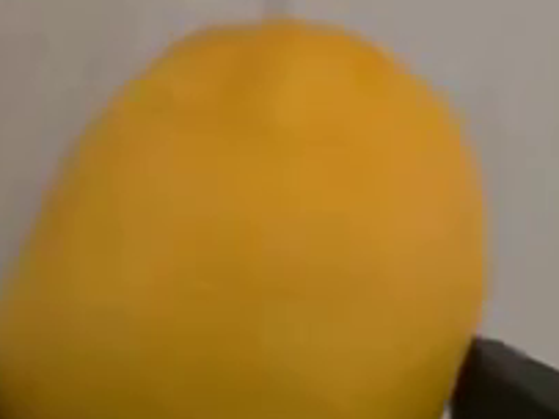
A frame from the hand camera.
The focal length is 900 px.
[request] Assess if the surface at <133, 403> is at a larger distance from the camera than the surface at <128, 6>. Reply YES or NO.
[reply] NO.
[request] I'm trying to figure out if the surface at <89, 213> or the surface at <519, 114> is closer to the camera. Which?
[reply] Out of the surface at <89, 213> and the surface at <519, 114>, closest to the camera is the surface at <89, 213>.
[request] In this picture, how far from the camera is the surface at <521, 340>?
[reply] In camera coordinates, the surface at <521, 340> has a depth of 15.2 cm.
[request] At what distance from the camera does the surface at <441, 208> appear?
[reply] Relative to the camera, the surface at <441, 208> sits at a depth of 9.6 cm.
[request] Please tell me the depth of the surface at <342, 401> as seen from the camera.
[reply] The estimated depth of the surface at <342, 401> from the camera is 8.5 cm.
[request] Taking depth into account, what's the distance between the surface at <521, 340> and the surface at <89, 213>?
[reply] distance from the surface at <521, 340> to the surface at <89, 213> is roughly 8.8 cm
[request] From the surface at <128, 6>, how far is the surface at <133, 403>?
[reply] In the real scene, the surface at <128, 6> and the surface at <133, 403> are separated by 9.1 cm, point to point.
